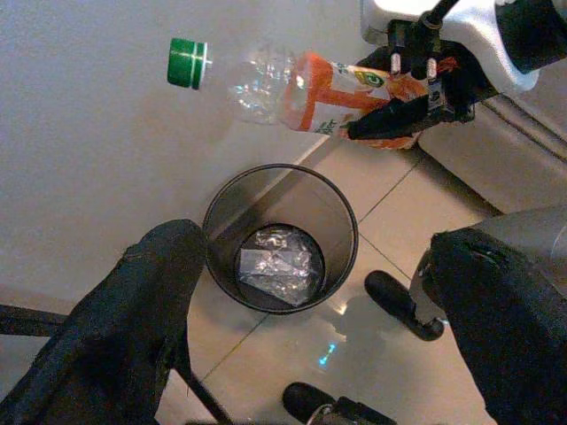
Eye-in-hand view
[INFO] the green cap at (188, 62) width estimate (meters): 0.021
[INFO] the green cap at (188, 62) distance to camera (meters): 0.216
